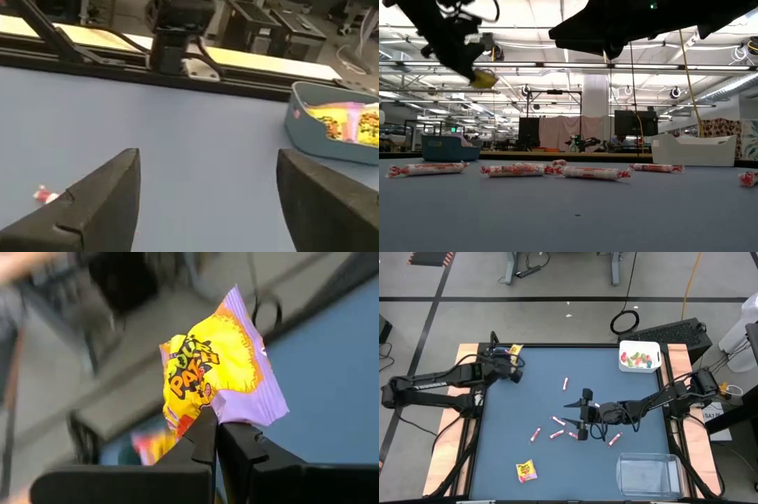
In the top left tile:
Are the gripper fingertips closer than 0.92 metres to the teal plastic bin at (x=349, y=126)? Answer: yes
